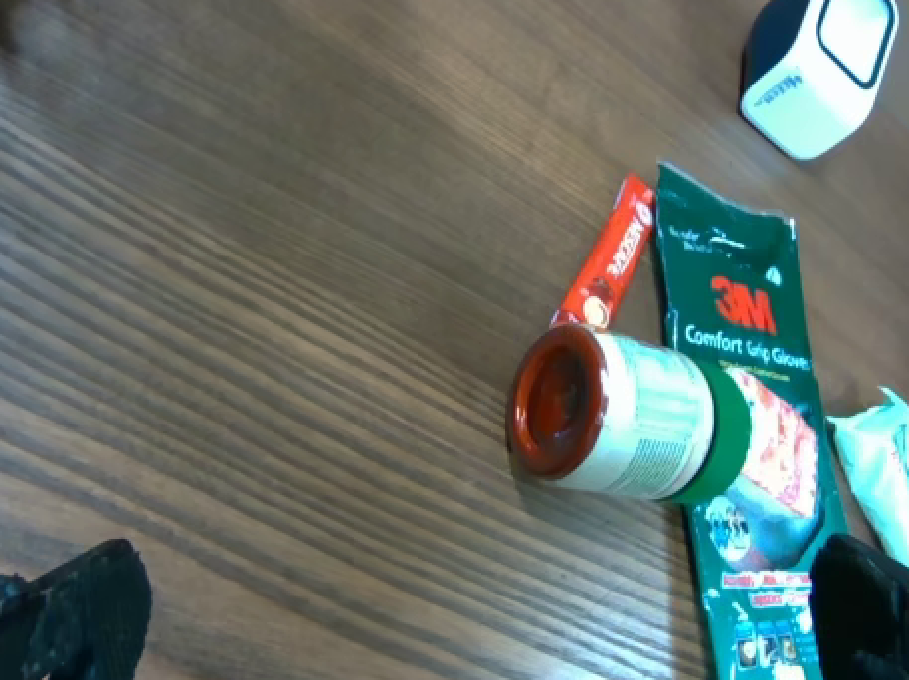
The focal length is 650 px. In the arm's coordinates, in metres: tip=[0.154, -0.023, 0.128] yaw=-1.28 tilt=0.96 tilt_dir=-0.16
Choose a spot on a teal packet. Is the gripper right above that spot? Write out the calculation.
Teal packet: pixel (727, 245)
Spot straight below the gripper: (248, 584)
Offset right in the picture ≈ 0.256 m
Offset up in the picture ≈ 0.200 m
Picture right, in the arm's axes = (cos(yaw), sin(yaw)) = (cos(-1.28), sin(-1.28)) = (0.287, -0.958)
Picture up, in the arm's axes = (-sin(yaw), cos(yaw)) = (0.958, 0.287)
Move = offset right · picture right + offset up · picture up = 0.256 · (0.287, -0.958) + 0.200 · (0.958, 0.287) = (0.265, -0.188) m
Target = tip + move = (0.154, -0.023) + (0.265, -0.188) = (0.419, -0.211) m
Length of the move = √(0.265² + (-0.188)²) = 0.325 m
Lined up (within 0.02 m)? 0.325 ≥ 0.02, so no
